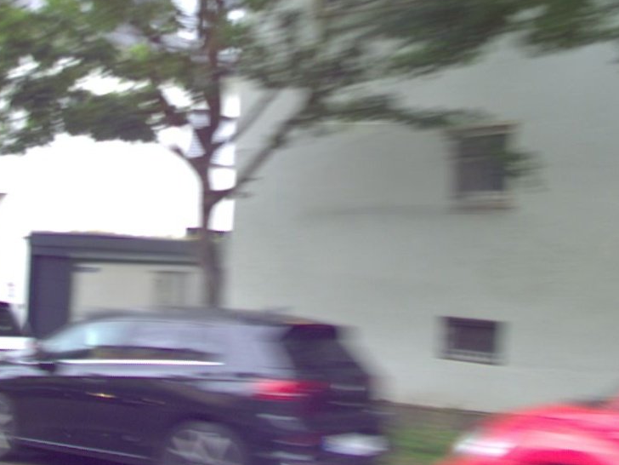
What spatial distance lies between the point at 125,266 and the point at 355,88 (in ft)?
28.4

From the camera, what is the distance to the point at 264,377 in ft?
19.1

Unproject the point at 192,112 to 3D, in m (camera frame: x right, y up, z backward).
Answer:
(-1.38, 1.34, -9.80)

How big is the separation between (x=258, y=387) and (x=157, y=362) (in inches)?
39.8

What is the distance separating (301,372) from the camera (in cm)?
585

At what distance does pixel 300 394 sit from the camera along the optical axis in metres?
5.81

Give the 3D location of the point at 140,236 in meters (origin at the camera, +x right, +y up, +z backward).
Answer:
(-3.75, -0.08, -18.39)

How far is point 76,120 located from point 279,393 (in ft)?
18.8

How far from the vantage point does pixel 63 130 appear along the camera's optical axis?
411 inches

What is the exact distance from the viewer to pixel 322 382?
19.9 ft

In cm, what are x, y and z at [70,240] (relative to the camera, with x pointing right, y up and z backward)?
(-479, -15, -1651)

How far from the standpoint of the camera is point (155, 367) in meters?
6.51

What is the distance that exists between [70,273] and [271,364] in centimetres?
1180

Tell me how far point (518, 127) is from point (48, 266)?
9966 millimetres

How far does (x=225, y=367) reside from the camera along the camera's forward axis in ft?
20.5

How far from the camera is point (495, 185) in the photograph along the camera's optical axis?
1208cm

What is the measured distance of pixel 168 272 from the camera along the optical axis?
15065 millimetres

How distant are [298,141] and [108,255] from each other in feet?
15.9
